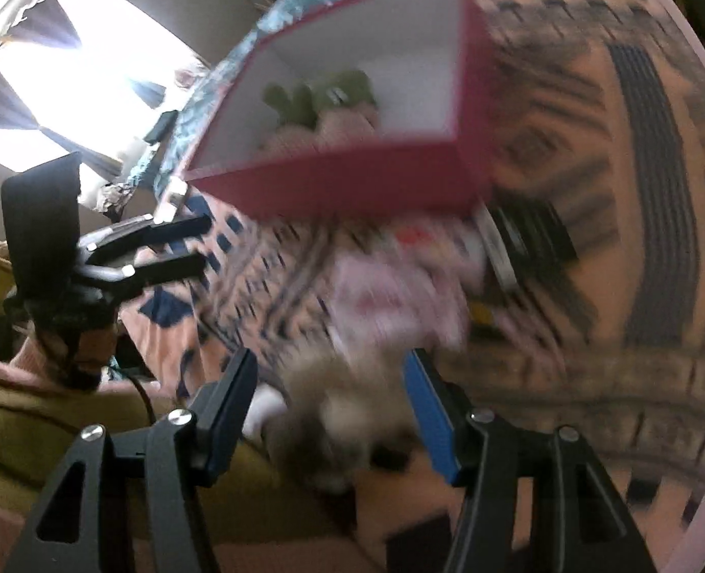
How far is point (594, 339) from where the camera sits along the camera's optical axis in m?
0.16

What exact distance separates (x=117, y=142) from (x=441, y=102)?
2.56m

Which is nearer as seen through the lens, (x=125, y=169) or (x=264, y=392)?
(x=264, y=392)

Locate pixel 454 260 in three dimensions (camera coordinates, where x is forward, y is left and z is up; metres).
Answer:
(0.181, -0.061, 0.015)

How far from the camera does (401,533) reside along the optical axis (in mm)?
176

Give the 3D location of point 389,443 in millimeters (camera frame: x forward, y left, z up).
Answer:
(207, -28, -114)

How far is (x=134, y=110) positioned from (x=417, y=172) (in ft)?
8.77

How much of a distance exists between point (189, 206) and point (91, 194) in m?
2.05

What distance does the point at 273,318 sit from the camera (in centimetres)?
30.6

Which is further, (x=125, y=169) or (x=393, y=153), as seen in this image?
(x=125, y=169)

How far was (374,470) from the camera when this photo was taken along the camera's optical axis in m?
0.21

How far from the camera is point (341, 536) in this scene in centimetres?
19.0

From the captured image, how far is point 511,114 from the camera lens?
0.23 metres

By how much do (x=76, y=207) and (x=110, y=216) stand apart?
2.09 meters

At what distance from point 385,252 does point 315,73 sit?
339 mm

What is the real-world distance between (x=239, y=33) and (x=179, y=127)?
1.83m

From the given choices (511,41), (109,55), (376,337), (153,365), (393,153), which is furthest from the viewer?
(109,55)

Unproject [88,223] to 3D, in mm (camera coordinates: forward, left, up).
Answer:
(1535, 1782, 417)

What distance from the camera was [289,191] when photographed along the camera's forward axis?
25.0 centimetres

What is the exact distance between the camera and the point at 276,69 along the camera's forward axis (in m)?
0.36

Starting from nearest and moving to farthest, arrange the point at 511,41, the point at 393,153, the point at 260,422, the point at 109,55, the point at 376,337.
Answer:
the point at 393,153 < the point at 376,337 < the point at 260,422 < the point at 511,41 < the point at 109,55

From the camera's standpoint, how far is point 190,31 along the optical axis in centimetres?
163.4
